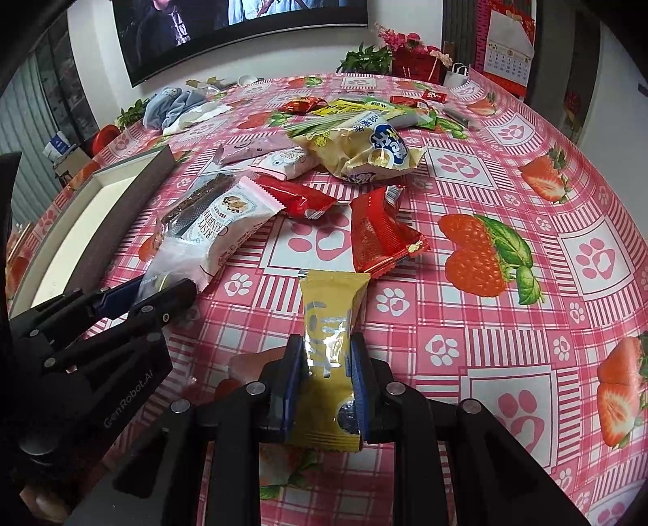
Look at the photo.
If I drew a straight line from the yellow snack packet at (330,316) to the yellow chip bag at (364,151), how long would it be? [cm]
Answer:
About 13.9 cm apart.
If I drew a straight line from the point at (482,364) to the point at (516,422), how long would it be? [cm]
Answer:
About 4.4 cm apart.
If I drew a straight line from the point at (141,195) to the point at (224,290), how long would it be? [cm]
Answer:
About 18.7 cm apart.
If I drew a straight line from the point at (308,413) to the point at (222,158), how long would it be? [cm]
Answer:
About 26.4 cm apart.
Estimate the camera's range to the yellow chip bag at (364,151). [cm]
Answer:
The camera is 18.2 cm from the yellow chip bag at (364,151).
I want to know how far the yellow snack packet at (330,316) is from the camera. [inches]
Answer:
Somewhere near 4.7 in.
